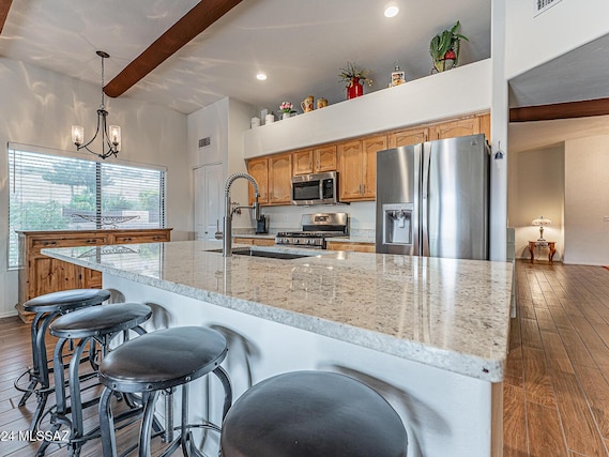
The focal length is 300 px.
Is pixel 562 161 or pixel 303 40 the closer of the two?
pixel 303 40

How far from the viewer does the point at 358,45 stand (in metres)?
3.21

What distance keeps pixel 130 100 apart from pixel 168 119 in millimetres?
607

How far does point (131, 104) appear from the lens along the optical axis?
4.65 metres

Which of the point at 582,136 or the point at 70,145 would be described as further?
the point at 582,136

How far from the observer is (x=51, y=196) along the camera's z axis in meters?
4.05

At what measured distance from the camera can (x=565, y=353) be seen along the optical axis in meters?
2.40

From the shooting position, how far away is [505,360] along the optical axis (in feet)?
1.33

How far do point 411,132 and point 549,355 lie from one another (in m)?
2.43

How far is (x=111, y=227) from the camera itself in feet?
14.8

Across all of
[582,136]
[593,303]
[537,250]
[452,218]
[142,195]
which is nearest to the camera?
[452,218]

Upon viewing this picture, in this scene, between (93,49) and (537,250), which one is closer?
(93,49)

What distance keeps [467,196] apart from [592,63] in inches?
55.2

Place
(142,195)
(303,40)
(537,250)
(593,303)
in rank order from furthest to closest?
(537,250)
(142,195)
(593,303)
(303,40)

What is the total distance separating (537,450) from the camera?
142 centimetres

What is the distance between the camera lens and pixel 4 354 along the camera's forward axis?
2.62 meters

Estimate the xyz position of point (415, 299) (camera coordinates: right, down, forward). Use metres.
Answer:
(0.28, 0.18, 0.74)

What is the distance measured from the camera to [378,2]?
8.44 feet

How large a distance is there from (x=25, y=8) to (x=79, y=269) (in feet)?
8.65

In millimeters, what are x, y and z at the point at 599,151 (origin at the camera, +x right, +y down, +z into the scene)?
(6810, -1771, 6691)

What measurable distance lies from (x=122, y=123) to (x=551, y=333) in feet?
19.5

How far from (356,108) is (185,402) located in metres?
3.45

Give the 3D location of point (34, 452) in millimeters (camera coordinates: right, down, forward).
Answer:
(-1313, 1093, 1535)
